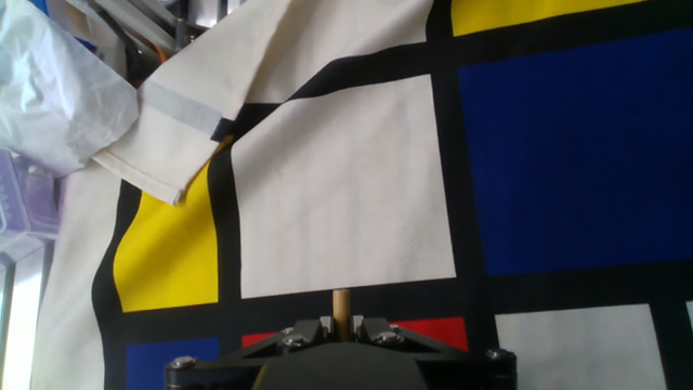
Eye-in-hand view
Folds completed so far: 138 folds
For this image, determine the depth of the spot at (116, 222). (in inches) Roughly 15.9 inches.
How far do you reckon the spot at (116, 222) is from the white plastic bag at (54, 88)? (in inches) Roughly 4.4 inches.
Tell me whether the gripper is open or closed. Closed around a stick
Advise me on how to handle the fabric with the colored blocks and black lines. Pinch it gently at a folded edge and lift slowly so it doesn't snag or bunch up.
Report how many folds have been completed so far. So far, 138 folds have been completed.
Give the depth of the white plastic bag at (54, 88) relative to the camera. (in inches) Roughly 14.6 inches.
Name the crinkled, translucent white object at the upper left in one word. Bag
